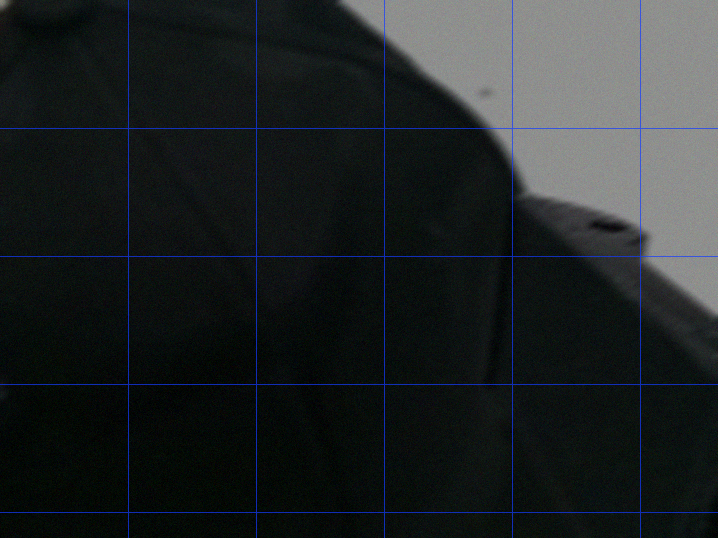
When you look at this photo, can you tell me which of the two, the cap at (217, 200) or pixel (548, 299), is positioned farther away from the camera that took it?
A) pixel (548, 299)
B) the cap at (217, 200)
B)
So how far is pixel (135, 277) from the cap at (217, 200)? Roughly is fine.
0.02 meters.
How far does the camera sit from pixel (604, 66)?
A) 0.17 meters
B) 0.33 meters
B)
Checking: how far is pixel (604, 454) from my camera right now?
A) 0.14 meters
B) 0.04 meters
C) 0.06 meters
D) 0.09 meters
D)
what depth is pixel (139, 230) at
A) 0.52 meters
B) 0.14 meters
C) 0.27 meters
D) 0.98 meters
B)
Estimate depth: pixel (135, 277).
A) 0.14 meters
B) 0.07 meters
A)
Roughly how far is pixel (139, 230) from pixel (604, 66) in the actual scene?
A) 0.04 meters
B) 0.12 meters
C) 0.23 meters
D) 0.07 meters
C)
